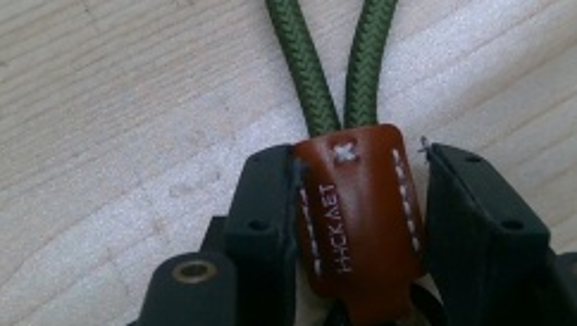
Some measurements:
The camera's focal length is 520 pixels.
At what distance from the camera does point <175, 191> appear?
11.6 centimeters
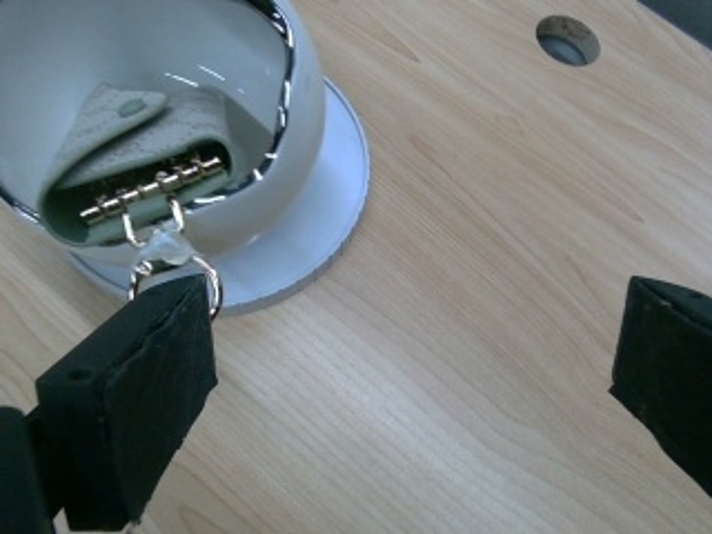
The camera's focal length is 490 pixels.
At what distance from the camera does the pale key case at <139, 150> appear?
16.2 centimeters
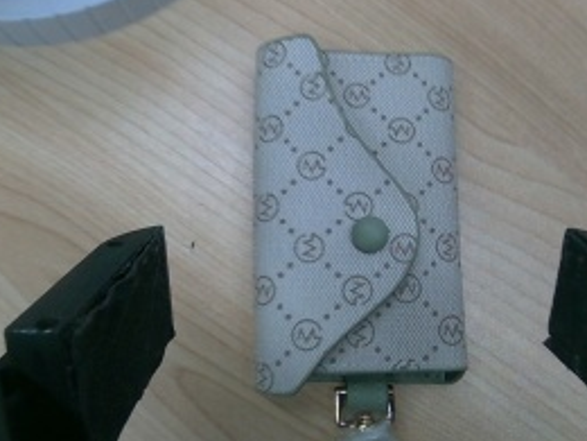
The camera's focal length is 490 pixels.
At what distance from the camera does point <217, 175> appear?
17.0 centimeters
